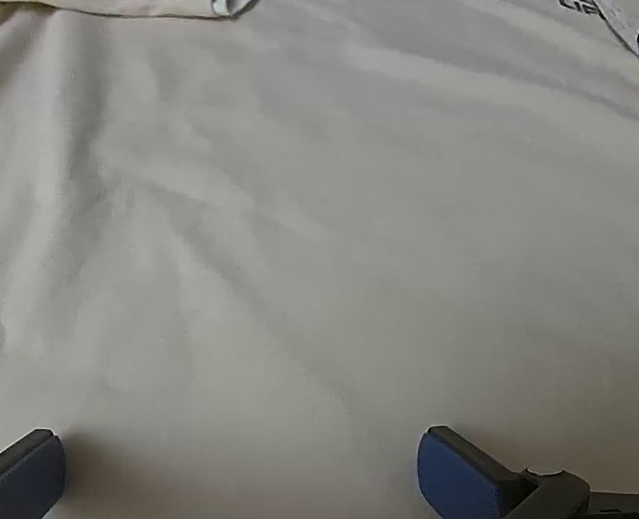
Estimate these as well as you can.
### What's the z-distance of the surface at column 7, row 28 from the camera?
257mm.

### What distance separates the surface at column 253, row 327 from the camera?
176mm.

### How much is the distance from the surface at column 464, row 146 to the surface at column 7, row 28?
213mm.

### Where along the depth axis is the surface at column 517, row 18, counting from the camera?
304mm.

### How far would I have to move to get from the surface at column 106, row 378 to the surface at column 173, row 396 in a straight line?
19mm.

